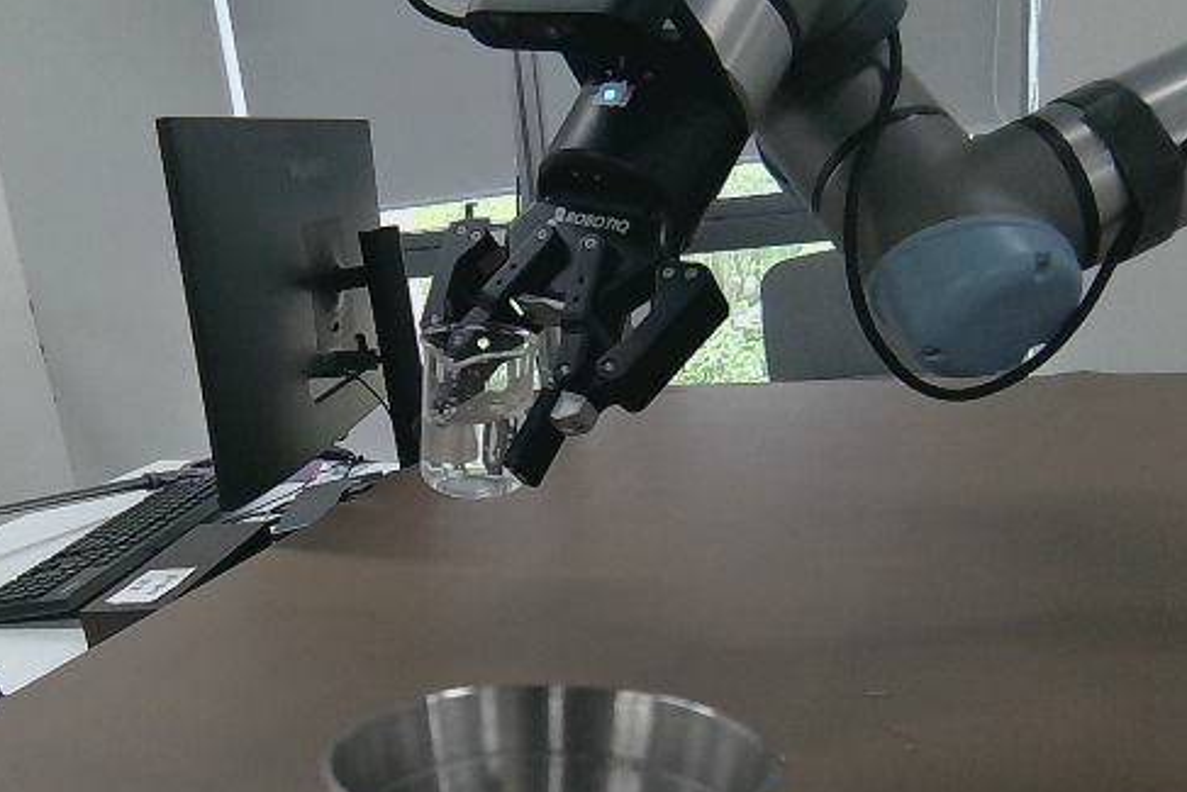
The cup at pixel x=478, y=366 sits 0.439 meters from the camera.
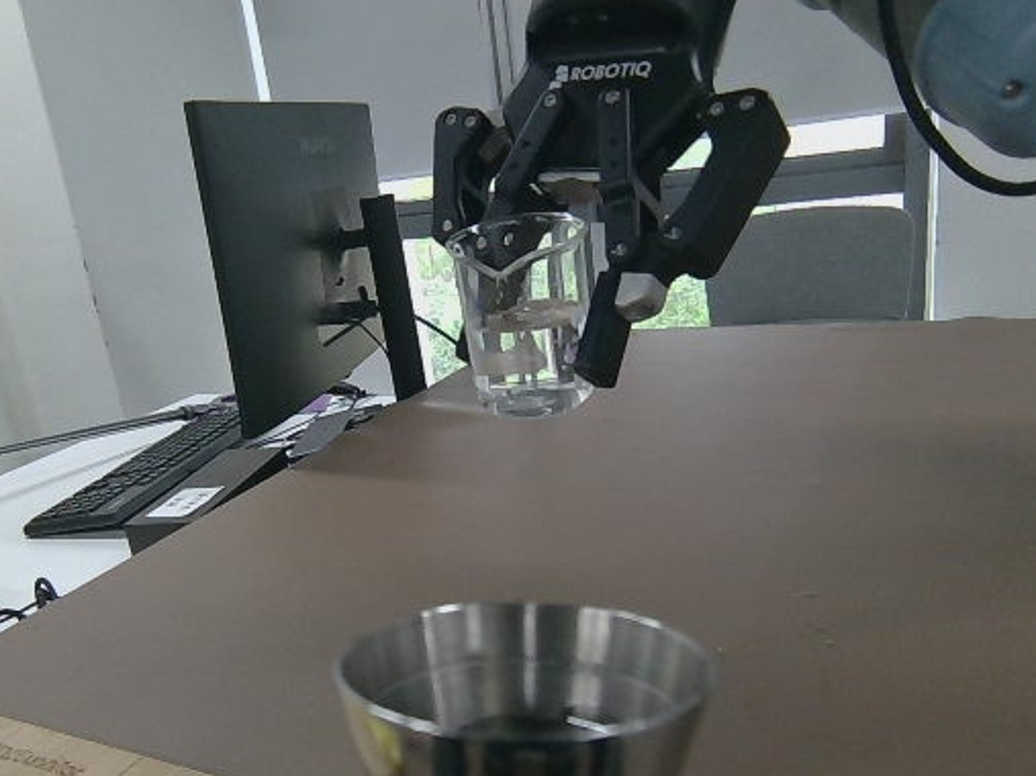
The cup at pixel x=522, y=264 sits 0.334 meters from the camera.
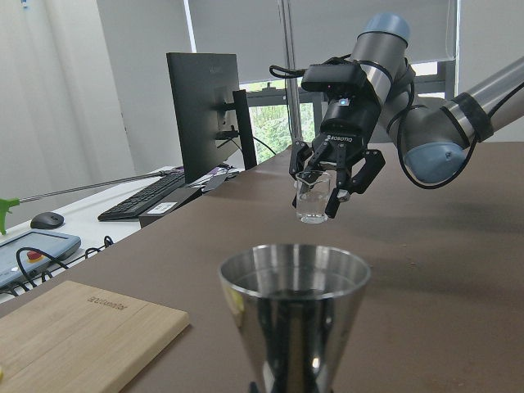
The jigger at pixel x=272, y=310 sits 0.129 meters from the camera.
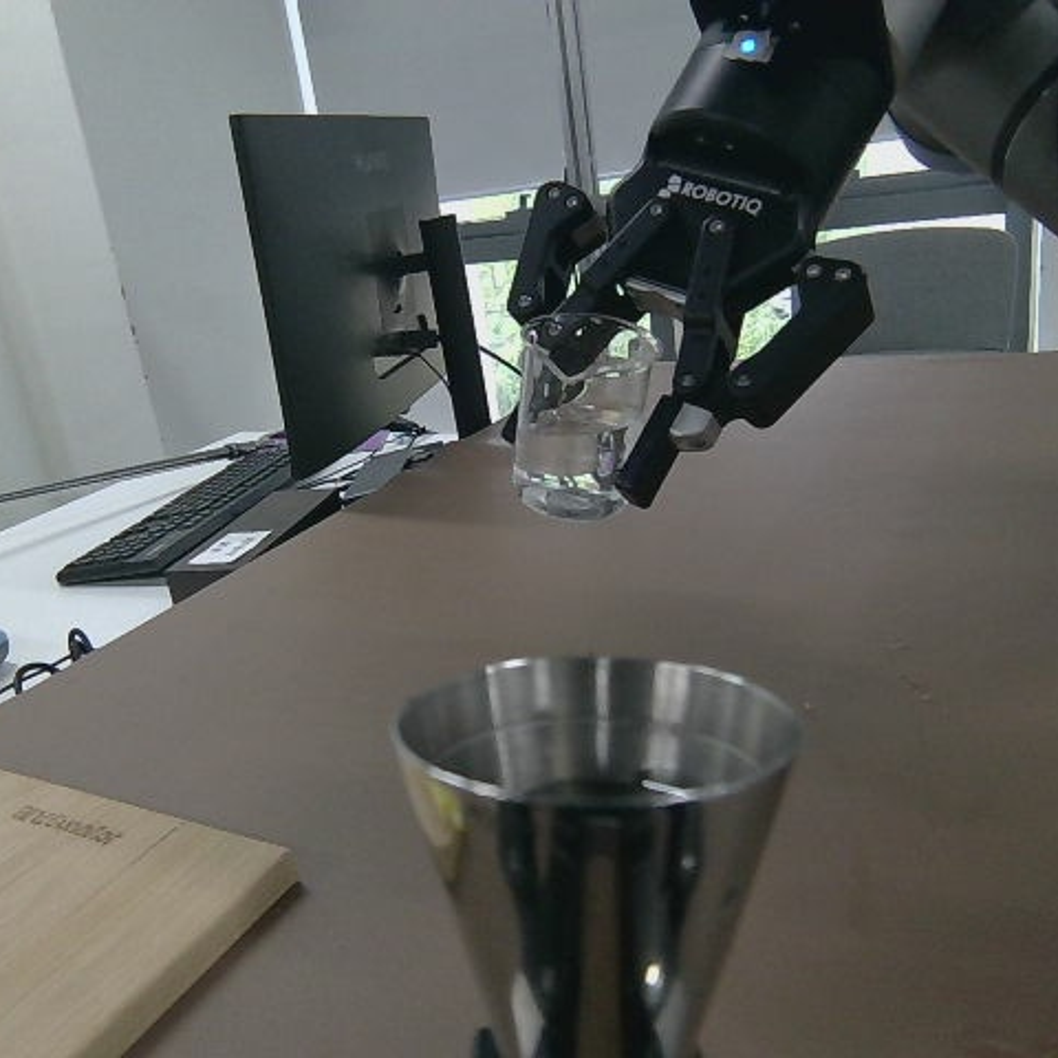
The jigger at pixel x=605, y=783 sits 0.168 meters from the camera.
